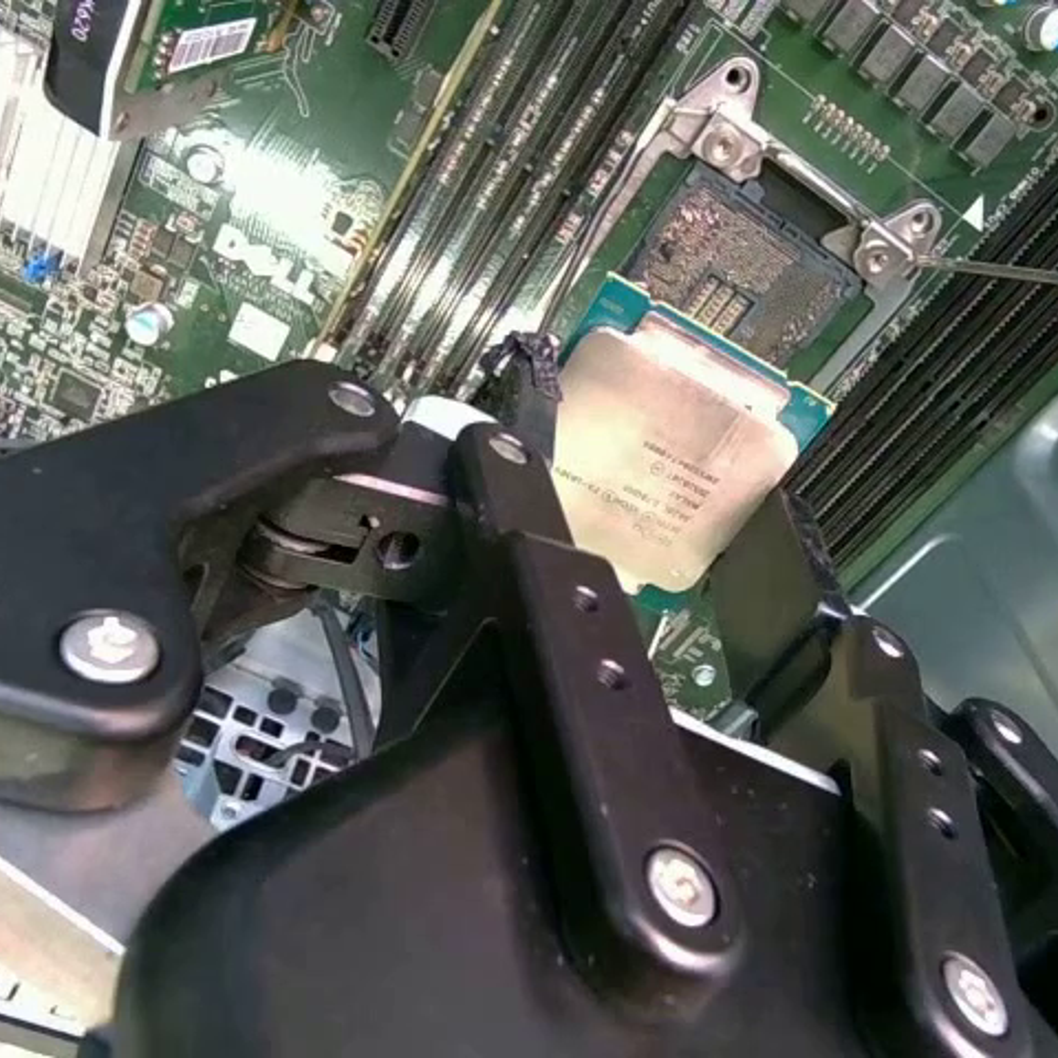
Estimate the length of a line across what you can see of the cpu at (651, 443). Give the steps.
Physical span ≈ 4.1 cm
Opposite edges: (563, 390), (757, 507)
Span in the image = √((757 - 563)² + (507 - 390)²) = 227 px
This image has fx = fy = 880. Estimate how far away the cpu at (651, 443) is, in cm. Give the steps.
Distance = focal length · physical span / span in the image = 880 · 4.1 / 227 = 15.9 cm
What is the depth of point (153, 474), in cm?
8.0
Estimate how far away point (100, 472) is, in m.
0.08
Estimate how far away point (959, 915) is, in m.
0.08
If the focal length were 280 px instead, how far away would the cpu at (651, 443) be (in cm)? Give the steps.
Distance = focal length · physical span / span in the image = 280 · 4.1 / 227 = 5.1 cm
